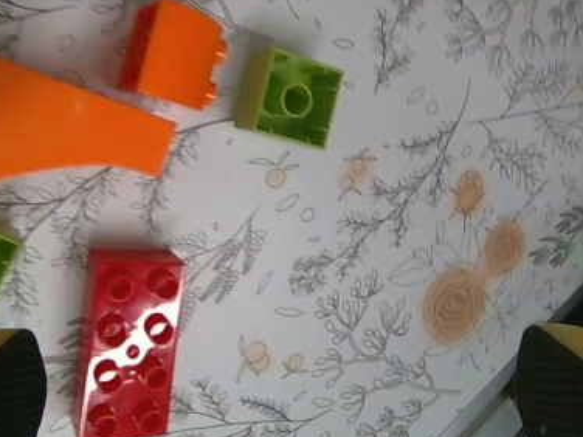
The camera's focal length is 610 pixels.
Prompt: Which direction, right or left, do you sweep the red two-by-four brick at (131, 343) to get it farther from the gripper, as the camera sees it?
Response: left

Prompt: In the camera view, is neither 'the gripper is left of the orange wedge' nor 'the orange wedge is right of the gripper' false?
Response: no

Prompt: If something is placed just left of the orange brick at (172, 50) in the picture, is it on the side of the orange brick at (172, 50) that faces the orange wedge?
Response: yes

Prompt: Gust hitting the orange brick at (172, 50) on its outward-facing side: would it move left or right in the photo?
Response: right

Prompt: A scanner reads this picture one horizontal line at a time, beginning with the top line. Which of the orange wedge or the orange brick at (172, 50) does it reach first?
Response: the orange brick

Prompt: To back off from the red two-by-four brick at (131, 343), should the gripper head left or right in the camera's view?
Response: right

